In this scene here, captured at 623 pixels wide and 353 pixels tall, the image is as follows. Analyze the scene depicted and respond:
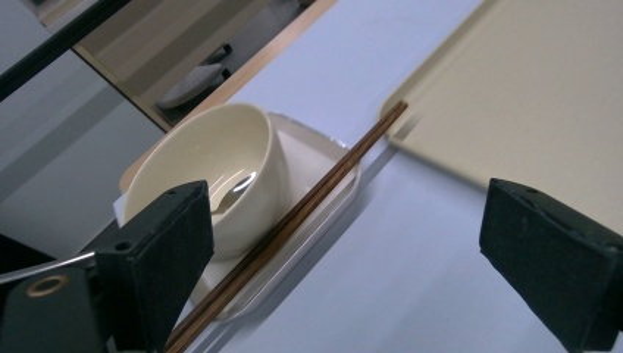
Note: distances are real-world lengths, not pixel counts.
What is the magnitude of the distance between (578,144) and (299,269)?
7.09 inches

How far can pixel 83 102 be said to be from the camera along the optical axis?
1126 millimetres

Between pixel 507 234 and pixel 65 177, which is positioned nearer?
pixel 507 234

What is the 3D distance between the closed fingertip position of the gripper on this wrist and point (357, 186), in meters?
0.100

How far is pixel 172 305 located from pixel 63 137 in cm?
137.1

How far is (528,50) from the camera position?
0.234 m

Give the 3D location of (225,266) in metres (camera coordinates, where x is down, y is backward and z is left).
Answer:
(0.067, -0.235, 0.064)

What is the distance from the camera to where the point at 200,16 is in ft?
4.195

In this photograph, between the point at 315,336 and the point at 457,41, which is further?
the point at 457,41

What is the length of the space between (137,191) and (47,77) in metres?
1.153

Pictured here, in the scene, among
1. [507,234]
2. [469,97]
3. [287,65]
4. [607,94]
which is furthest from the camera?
[287,65]

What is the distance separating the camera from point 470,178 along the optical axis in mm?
185

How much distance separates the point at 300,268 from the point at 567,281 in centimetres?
16.1

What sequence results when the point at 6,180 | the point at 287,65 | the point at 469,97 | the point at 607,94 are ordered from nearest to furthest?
the point at 607,94, the point at 469,97, the point at 287,65, the point at 6,180

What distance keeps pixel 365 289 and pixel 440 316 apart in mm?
42

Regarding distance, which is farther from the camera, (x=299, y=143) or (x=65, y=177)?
(x=65, y=177)

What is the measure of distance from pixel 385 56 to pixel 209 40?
1235 mm

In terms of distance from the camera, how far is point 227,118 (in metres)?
0.246

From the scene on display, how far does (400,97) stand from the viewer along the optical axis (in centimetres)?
25.6

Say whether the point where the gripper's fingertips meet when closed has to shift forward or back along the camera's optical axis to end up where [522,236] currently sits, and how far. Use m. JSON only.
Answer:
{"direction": "back", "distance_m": 0.033}

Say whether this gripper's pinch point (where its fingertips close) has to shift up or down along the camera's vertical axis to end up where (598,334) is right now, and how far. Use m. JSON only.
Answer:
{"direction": "down", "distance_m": 0.024}

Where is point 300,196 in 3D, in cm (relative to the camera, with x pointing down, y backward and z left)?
(1.6, -24.4, 0.9)

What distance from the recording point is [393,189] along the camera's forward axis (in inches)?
8.52

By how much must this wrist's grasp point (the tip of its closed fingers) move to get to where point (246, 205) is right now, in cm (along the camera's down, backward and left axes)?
(0.9, -6.4, 4.6)

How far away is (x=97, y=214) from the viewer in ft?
4.325

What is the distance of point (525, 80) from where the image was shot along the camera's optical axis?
0.721 feet

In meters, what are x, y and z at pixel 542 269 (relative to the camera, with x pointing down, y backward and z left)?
(0.022, -0.074, -0.054)
